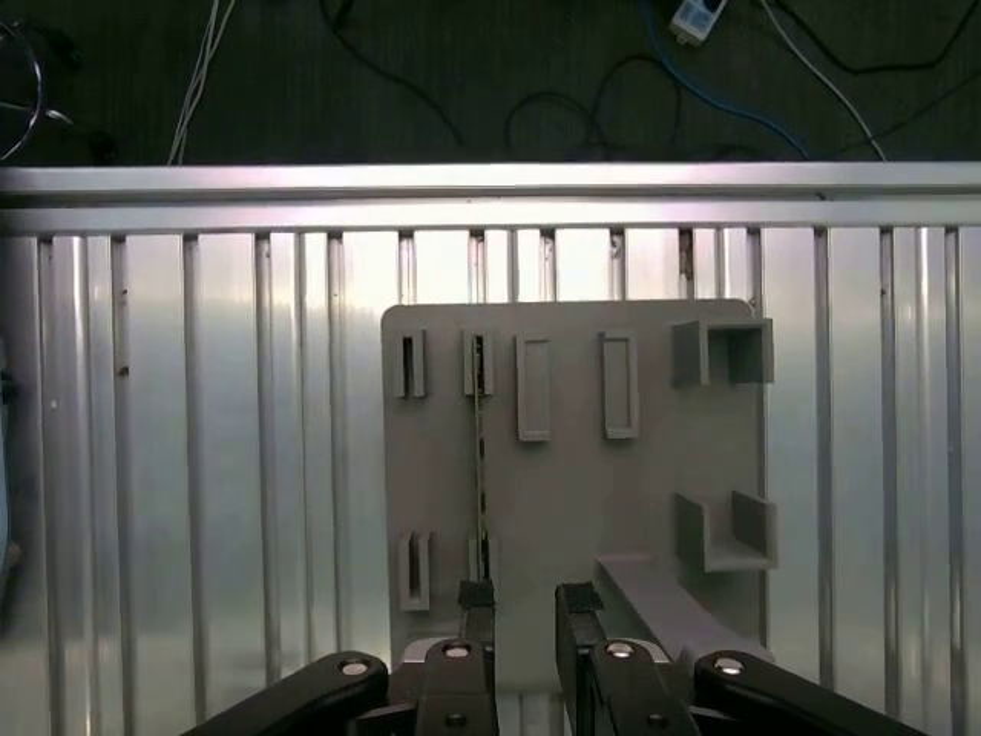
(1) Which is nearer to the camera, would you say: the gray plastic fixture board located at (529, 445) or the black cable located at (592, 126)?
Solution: the gray plastic fixture board
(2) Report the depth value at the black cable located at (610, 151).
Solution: 116 centimetres
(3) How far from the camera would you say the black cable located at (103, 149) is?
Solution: 113 centimetres
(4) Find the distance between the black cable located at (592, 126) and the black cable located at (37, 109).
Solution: 102 centimetres
